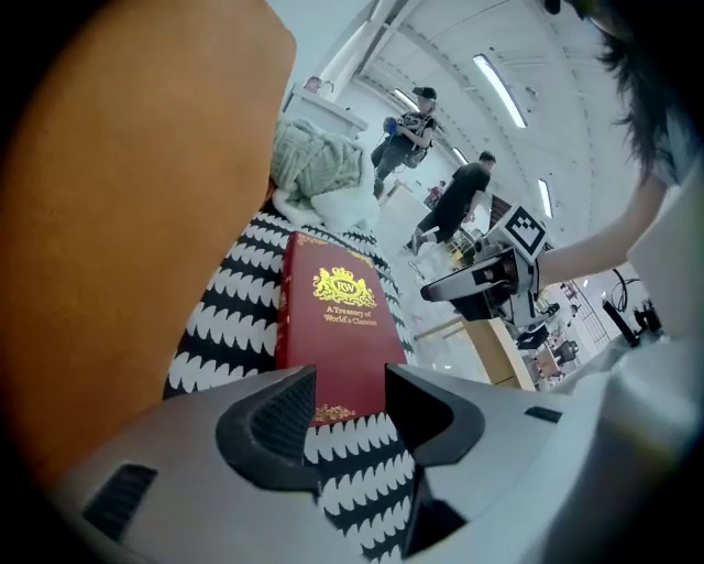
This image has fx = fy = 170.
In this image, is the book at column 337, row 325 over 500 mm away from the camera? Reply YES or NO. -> NO.
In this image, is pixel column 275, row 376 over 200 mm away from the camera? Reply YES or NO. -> NO.
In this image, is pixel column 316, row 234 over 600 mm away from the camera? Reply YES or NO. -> NO.
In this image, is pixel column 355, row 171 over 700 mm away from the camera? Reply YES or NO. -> NO.
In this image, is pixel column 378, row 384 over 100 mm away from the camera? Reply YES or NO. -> YES.
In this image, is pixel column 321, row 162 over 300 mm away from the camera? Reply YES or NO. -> YES.
